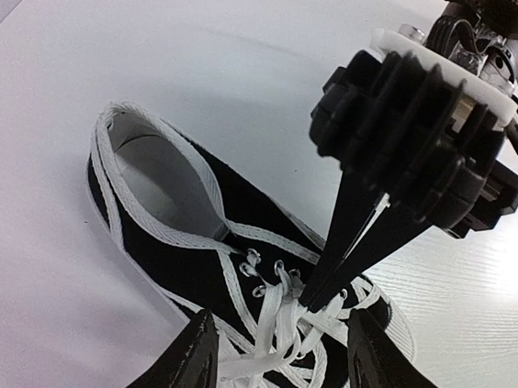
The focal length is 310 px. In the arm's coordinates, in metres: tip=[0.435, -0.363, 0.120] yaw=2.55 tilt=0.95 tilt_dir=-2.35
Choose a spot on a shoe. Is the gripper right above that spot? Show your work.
Shoe: pixel (221, 249)
Going straight down, the gripper lands at: (259, 322)
Offset right in the image ≈ -0.019 m
Offset up in the image ≈ 0.034 m
Image right, in the arm's axes = (cos(yaw), sin(yaw)) = (cos(2.55), sin(2.55)) = (-0.830, 0.558)
Image up, in the arm's axes = (-sin(yaw), cos(yaw)) = (-0.558, -0.830)
Move = offset right * image right + offset up * image up = -0.019 * (-0.830, 0.558) + 0.034 * (-0.558, -0.830) = (-0.003, -0.039) m
Target = tip + move = (0.435, -0.363) + (-0.003, -0.039) = (0.432, -0.402) m
Distance to move = sqrt((-0.003)^2 + (-0.039)^2) = 0.039 m
Lined up (within 0.02 m)? 0.039 >= 0.02, so no
